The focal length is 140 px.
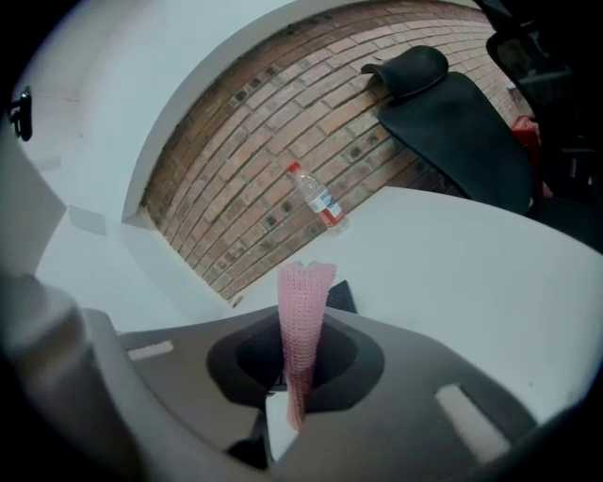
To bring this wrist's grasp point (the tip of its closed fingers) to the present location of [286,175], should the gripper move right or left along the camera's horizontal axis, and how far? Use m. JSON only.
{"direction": "left", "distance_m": 0.042}

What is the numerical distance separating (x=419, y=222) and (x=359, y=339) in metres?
0.236

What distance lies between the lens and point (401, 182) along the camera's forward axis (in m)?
0.411

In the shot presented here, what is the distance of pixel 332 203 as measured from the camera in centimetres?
35.2

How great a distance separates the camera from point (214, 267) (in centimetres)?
59.8

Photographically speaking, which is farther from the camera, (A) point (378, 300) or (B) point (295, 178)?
(B) point (295, 178)

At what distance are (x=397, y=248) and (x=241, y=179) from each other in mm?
490

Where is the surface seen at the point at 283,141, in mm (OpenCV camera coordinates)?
(-60, -306, 402)

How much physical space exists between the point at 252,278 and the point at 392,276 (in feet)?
1.838

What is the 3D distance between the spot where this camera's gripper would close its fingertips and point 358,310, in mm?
112

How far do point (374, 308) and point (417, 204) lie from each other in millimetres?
224

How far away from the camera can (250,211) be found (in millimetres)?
491

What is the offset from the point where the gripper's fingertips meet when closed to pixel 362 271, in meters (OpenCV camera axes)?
(0.106, 0.003, 0.116)

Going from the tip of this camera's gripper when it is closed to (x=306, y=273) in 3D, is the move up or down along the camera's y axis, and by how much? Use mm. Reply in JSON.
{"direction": "up", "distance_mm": 35}

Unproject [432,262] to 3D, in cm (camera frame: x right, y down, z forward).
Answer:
(16.2, 3.0, 13.9)

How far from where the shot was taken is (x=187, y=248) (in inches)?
22.59

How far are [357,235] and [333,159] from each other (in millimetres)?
261

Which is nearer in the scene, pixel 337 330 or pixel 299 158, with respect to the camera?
pixel 337 330

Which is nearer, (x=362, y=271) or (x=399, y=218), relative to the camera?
(x=362, y=271)

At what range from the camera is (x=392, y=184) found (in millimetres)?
418

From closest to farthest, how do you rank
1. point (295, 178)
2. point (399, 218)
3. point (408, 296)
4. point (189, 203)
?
point (408, 296), point (399, 218), point (295, 178), point (189, 203)

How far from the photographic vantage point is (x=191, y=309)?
1.705 ft

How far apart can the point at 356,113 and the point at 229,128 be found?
1.396 ft

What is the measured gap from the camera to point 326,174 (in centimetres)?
43.0

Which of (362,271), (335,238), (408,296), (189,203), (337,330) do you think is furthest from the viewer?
(189,203)

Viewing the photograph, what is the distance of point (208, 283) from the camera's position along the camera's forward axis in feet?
2.102

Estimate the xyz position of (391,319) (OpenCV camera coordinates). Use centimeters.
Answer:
(9.8, 9.0, 12.9)
